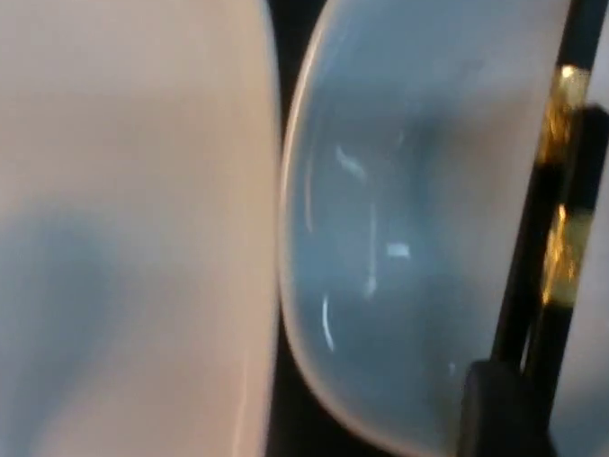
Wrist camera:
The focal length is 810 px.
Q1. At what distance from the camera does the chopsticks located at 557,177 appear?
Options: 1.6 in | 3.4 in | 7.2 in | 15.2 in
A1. 7.2 in

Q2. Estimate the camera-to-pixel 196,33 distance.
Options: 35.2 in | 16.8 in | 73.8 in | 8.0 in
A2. 8.0 in

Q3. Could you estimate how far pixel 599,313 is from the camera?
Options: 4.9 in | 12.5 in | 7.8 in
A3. 7.8 in

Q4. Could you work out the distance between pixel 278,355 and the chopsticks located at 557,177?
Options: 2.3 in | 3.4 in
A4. 3.4 in

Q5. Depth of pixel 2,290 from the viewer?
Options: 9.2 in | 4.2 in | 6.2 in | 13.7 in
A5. 9.2 in

